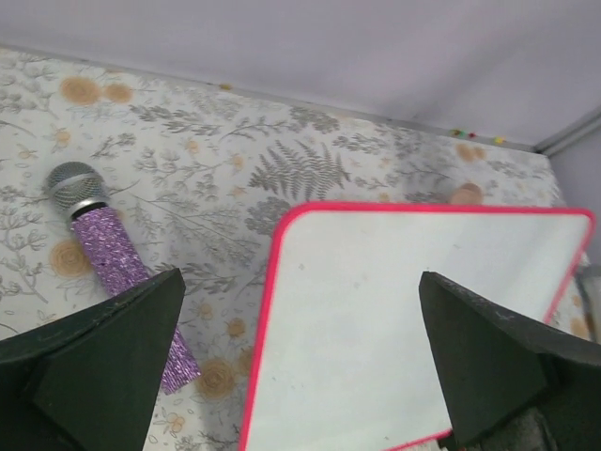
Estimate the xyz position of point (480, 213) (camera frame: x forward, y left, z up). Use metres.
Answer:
(0.325, -0.146, 0.009)

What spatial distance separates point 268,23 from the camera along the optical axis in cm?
48.5

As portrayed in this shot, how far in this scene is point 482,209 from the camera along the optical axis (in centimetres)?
32.5

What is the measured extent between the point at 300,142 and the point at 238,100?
10.1 cm

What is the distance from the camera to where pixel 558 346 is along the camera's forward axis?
0.258 ft

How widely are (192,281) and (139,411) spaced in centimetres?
32.6

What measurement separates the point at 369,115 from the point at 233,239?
337 millimetres

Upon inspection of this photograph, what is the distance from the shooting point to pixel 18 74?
1.450 ft

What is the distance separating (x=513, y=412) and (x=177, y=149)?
0.466 m

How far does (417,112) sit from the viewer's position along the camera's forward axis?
69.7 centimetres

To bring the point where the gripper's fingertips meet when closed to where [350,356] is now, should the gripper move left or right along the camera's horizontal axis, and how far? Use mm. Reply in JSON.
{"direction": "right", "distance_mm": 42}

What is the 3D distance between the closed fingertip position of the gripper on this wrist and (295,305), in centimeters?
13.9

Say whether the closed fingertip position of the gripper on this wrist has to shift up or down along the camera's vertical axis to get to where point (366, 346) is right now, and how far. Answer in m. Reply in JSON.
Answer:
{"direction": "down", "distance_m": 0.080}

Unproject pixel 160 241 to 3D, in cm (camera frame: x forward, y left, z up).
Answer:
(43.4, 15.1, -1.7)

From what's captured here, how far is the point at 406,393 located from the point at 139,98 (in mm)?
449

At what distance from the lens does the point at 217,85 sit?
57.2 centimetres

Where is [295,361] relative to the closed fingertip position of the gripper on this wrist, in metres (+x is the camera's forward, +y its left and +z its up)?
(0.158, 0.004, -0.083)

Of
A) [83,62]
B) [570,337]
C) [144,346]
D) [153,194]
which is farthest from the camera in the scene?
[83,62]

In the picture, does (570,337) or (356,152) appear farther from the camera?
(356,152)

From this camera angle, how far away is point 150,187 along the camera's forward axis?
17.85 inches

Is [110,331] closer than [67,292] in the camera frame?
Yes

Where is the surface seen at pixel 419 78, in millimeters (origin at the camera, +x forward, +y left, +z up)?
(615, -181, 224)

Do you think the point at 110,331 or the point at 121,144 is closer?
the point at 110,331

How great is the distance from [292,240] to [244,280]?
0.212m

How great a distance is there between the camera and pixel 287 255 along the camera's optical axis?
262mm

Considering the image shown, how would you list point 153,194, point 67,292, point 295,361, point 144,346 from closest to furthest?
1. point 144,346
2. point 295,361
3. point 67,292
4. point 153,194

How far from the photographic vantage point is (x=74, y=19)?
1.456 ft
